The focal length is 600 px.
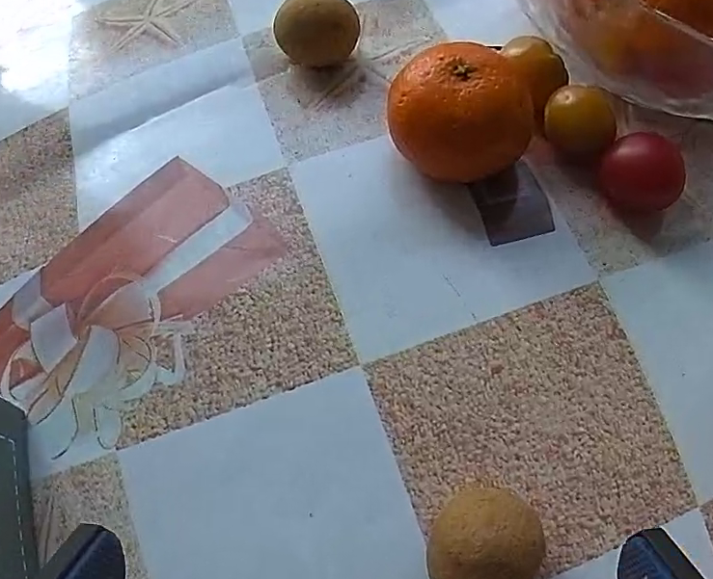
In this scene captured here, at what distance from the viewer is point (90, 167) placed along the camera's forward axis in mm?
178

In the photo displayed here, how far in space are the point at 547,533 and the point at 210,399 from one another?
0.087 metres

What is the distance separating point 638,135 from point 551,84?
2.9 cm

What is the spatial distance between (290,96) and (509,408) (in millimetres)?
115

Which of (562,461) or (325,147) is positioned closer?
(562,461)

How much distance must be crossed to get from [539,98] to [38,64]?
19.1 centimetres

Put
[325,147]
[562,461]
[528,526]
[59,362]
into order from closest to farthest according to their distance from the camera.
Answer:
[528,526], [562,461], [59,362], [325,147]

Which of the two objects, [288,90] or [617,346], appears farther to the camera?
[288,90]

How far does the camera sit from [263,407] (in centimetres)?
14.0

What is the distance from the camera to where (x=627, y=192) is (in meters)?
0.145

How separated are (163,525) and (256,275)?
6.8 centimetres

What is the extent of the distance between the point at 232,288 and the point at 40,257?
2.62 inches

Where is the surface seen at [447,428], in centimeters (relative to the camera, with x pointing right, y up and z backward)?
(2.1, -3.2, -13.4)

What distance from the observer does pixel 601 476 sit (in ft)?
0.414

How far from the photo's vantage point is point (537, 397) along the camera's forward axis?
135 millimetres

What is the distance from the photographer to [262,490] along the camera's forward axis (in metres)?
0.132

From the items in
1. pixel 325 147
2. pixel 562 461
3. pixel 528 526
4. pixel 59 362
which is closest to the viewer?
pixel 528 526

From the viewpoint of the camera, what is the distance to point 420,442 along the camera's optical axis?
0.438 feet

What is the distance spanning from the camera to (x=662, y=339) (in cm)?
13.9

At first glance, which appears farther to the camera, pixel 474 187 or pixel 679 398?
pixel 474 187

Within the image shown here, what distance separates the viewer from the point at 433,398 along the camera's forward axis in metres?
0.138

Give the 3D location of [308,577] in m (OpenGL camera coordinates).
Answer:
(-0.011, -0.065, -0.123)

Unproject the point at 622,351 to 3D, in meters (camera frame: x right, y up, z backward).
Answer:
(0.067, -0.014, -0.138)
